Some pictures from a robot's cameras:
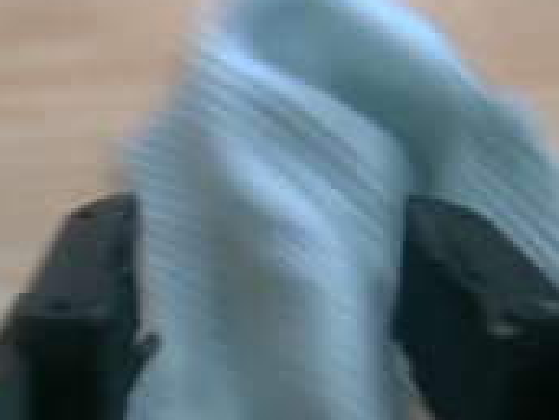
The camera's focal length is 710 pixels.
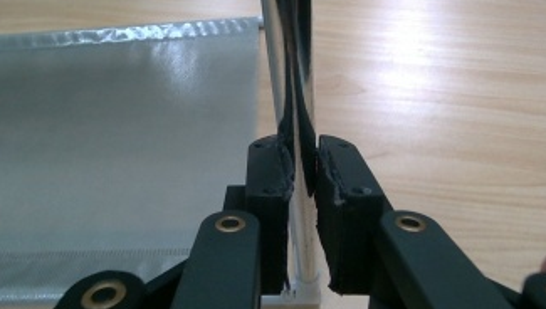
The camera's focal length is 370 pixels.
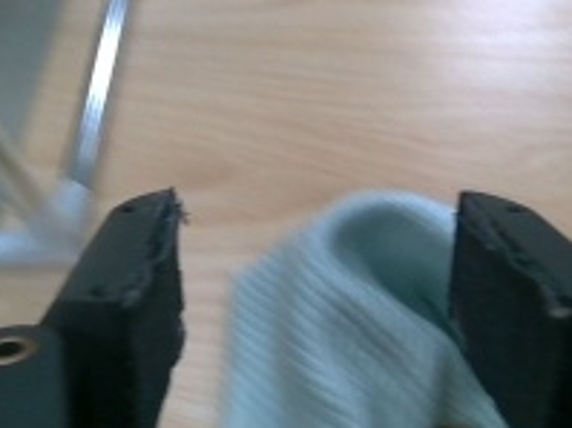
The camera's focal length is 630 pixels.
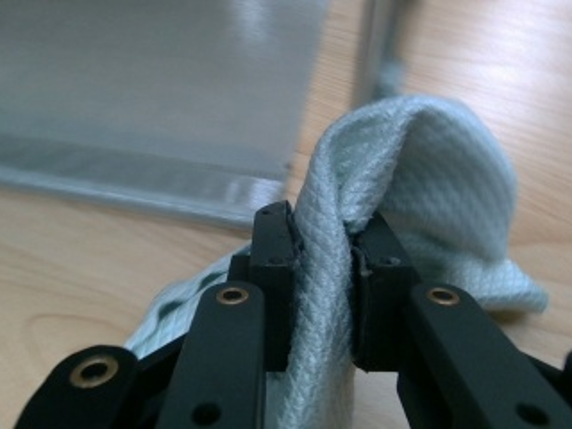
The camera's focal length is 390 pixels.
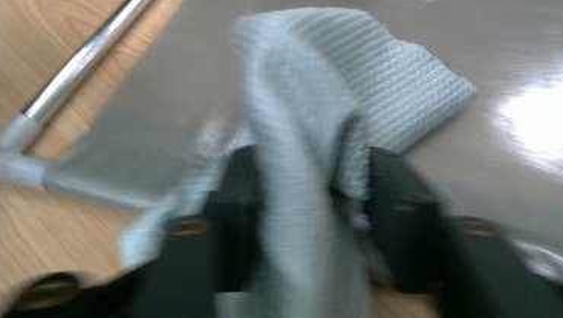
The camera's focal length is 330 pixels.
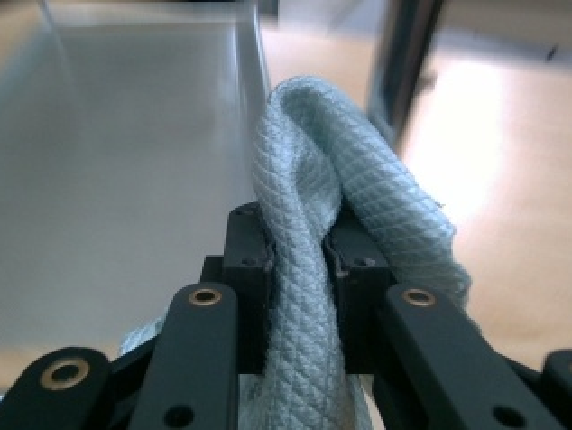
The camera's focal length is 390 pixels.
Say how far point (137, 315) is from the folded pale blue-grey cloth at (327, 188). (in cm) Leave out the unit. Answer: 14.4
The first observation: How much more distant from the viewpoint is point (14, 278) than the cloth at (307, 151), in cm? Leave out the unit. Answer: 4.0
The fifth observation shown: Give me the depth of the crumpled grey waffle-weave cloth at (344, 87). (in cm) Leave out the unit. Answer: 11.4
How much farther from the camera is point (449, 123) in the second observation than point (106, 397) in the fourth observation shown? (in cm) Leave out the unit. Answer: 20.0
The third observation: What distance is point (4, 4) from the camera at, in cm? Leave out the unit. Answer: 29.4
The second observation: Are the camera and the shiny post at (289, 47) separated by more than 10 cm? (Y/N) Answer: N.
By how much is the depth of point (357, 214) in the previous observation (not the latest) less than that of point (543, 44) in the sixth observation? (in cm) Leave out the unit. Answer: 123.0
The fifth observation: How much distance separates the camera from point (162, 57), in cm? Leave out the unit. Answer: 17.0
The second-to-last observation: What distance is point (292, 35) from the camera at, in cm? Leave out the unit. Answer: 11.0
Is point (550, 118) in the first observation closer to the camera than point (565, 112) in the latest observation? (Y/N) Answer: Y.
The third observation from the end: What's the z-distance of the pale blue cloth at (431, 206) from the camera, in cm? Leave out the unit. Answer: 10.8
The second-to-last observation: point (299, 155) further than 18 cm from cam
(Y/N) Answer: N.
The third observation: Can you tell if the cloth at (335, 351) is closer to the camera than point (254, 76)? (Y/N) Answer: Y.
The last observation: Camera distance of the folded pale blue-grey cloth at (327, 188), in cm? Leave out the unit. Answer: 9.8
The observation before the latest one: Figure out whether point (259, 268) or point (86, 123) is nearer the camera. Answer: point (259, 268)
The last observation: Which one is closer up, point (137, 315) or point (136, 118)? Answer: point (137, 315)
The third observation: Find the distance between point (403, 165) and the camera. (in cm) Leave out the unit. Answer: 21.7
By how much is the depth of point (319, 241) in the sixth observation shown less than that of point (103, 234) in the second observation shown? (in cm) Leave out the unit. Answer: 12.1
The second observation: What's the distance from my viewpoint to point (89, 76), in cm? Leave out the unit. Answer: 31.7
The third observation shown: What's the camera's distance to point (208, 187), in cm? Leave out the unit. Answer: 21.8
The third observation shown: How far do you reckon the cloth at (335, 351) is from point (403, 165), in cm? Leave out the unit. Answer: 9.6
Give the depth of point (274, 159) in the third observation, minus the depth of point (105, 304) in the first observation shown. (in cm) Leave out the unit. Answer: 15.2
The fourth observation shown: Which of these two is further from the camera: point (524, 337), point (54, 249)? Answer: point (54, 249)
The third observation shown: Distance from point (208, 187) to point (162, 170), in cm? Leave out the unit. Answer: 2.0
